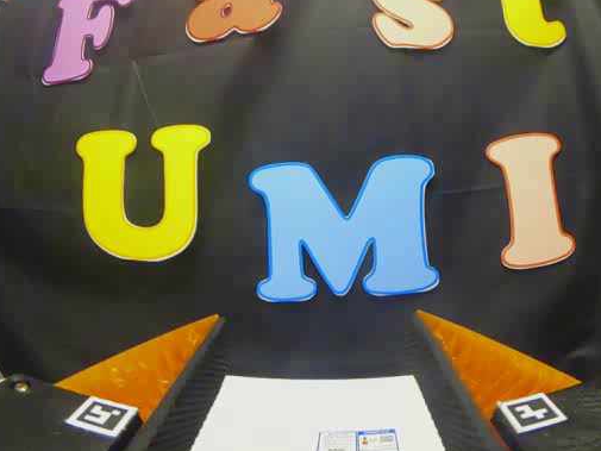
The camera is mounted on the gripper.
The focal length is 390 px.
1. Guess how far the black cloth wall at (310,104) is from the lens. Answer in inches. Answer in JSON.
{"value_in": 27.2}
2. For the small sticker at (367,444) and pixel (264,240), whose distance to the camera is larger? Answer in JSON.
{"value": "pixel (264,240)"}
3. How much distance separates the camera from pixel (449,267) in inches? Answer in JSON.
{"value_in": 26.4}
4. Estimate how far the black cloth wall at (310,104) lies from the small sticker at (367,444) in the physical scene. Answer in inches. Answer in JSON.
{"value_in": 25.0}
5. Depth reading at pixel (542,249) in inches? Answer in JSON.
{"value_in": 25.4}
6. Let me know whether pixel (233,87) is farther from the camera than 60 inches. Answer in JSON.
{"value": false}
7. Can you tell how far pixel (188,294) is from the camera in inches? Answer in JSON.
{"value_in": 28.4}
